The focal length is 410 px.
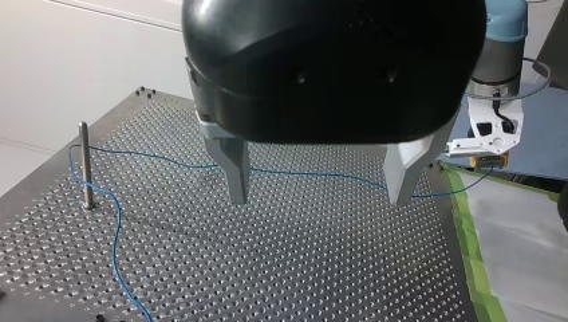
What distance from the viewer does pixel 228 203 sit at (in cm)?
75.6

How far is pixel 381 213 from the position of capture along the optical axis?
32.47 inches

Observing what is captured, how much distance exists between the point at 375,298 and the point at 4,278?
524mm

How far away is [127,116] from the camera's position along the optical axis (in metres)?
0.942

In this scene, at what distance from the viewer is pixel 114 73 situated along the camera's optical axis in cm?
157.6

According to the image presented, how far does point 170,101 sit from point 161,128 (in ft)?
0.470

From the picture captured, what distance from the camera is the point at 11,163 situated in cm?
173.0

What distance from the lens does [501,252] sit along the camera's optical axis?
81.2 cm

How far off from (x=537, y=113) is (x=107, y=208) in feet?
4.067

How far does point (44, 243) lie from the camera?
598 millimetres

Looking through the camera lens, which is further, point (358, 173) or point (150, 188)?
point (358, 173)

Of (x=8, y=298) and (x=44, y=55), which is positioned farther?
(x=44, y=55)

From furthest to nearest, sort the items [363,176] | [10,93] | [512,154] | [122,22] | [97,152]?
[10,93]
[122,22]
[512,154]
[363,176]
[97,152]

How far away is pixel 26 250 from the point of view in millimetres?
581

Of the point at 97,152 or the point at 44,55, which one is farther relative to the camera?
the point at 44,55

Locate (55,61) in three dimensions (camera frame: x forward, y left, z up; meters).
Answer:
(1.579, 0.901, 0.435)

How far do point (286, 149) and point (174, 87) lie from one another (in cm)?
80.6

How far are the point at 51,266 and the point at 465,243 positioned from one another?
717 millimetres

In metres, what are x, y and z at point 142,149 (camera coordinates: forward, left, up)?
(0.845, 0.302, 0.050)

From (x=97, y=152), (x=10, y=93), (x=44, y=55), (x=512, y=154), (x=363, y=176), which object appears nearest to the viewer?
(x=97, y=152)

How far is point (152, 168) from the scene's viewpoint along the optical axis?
79.9cm

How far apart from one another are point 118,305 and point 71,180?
292mm

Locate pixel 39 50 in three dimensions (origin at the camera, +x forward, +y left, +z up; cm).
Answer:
(156.3, 95.5, 47.3)
